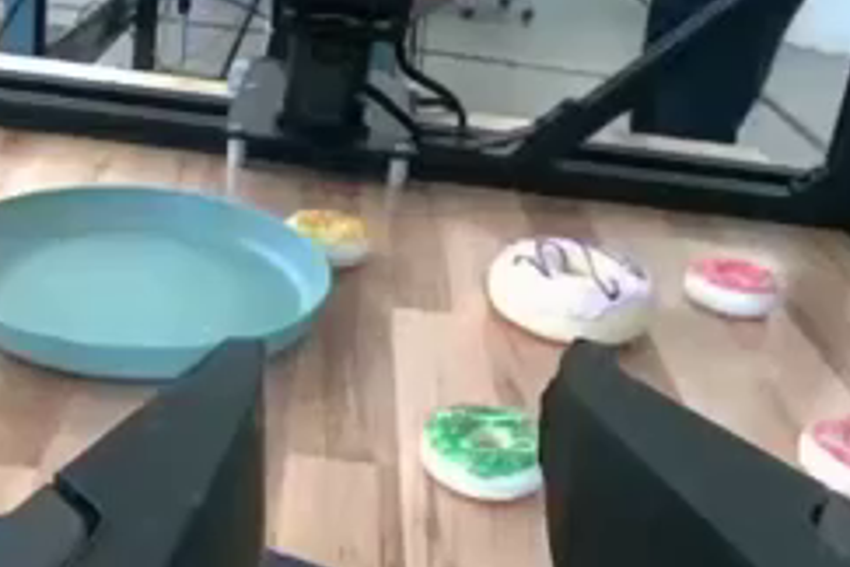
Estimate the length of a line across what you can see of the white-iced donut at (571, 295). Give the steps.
Real size ≈ 8.3 cm
Edge pixels: (487, 285), (651, 296)
Apparent size = sqrt((651 - 487)^2 + (296 - 285)^2) = 164 px
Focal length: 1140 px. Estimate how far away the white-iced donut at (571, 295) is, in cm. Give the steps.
Distance = focal length * real size / apparent size = 1140 * 8.3 / 164 = 57.7 cm
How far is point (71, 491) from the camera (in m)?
0.07
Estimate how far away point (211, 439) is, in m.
0.08
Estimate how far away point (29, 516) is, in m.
0.07
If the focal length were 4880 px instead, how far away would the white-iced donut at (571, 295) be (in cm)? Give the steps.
Distance = focal length * real size / apparent size = 4880 * 8.3 / 164 = 247.0 cm
